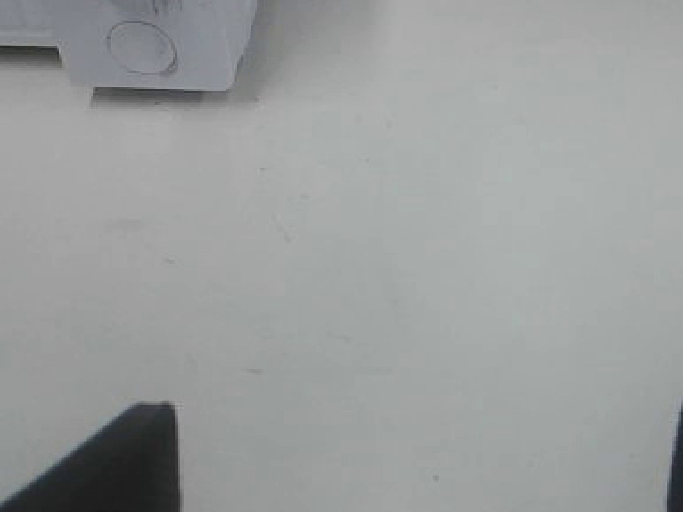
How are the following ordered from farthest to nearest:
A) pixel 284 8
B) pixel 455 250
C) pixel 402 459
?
pixel 284 8
pixel 455 250
pixel 402 459

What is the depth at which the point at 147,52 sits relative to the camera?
0.501 m

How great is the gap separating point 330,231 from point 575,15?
247mm

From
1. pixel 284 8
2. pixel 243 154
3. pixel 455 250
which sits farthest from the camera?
pixel 284 8

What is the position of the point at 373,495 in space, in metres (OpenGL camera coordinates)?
(0.014, -0.100, -0.376)

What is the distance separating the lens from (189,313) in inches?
17.37

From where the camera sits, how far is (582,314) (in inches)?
16.90

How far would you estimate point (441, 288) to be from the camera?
0.443 m

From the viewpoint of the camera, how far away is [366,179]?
1.618 feet

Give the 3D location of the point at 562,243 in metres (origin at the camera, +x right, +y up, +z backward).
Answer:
(0.116, 0.006, -0.458)

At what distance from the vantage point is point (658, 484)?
372 millimetres

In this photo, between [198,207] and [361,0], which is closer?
[198,207]

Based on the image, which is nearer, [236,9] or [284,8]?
[236,9]

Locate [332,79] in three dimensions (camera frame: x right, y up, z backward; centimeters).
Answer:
(-0.5, 10.9, -54.9)

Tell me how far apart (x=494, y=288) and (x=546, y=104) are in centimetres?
14.6

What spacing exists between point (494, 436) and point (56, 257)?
23.7 cm

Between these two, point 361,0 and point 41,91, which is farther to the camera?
point 361,0

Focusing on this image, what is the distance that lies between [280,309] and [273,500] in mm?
97

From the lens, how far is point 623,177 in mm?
487

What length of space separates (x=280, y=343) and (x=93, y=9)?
8.10 inches

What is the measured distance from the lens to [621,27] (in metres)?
0.574

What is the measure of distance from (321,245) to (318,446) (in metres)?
0.114

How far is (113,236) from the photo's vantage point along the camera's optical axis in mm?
475
